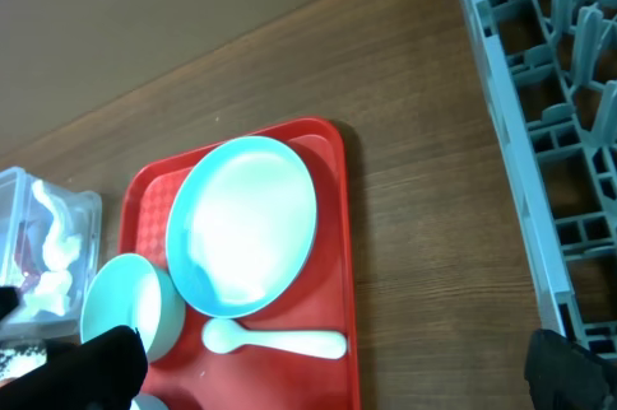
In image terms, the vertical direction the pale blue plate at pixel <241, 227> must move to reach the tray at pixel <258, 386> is down.
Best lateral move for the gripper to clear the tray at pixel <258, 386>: right.
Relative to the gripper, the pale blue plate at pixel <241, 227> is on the left.
